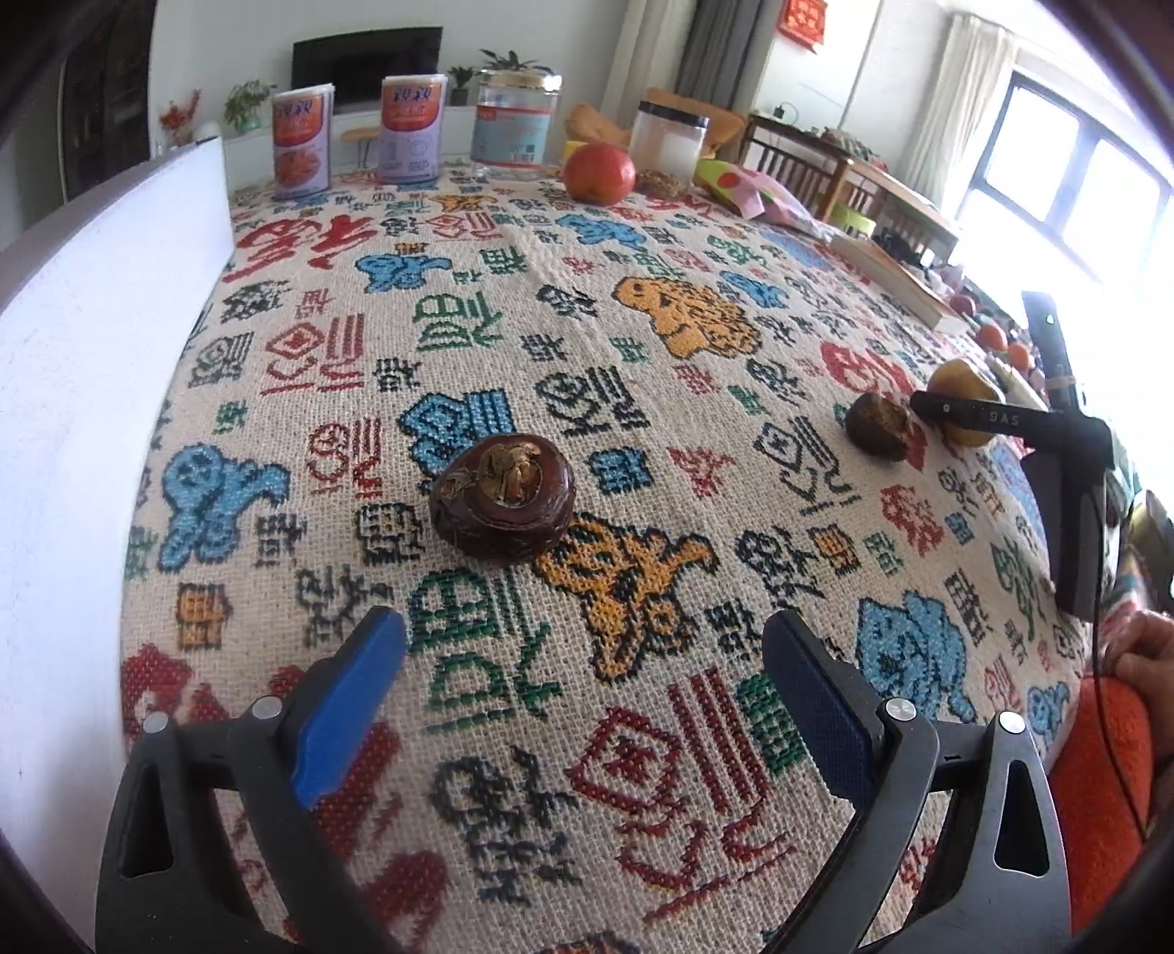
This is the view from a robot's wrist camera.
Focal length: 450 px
### If the items were listed from top to bottom as they appear in the image, would the dark brown fruit at pixel (503, 501) come before the red apple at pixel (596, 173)?
no

### Towing the dark brown fruit at pixel (503, 501) and the red apple away from the lens together, is the red apple the trailing one?
no

